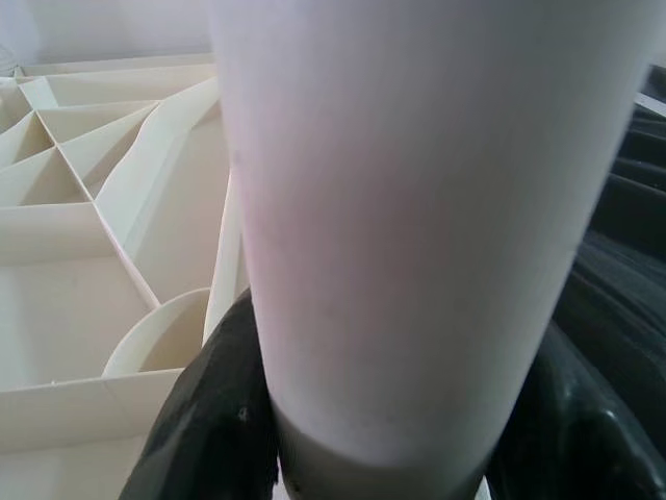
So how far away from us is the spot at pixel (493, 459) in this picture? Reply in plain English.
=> Relative to the camera, the spot at pixel (493, 459) sits at a depth of 2.4in.
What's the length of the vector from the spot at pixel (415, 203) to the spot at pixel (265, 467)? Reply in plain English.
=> The distance from the spot at pixel (415, 203) to the spot at pixel (265, 467) is 1.7in.
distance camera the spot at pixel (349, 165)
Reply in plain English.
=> Relative to the camera, the spot at pixel (349, 165) sits at a depth of 1.9in.
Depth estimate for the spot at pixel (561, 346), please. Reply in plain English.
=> The distance from the camera to the spot at pixel (561, 346) is 2.4in.
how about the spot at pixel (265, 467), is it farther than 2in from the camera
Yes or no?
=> Yes
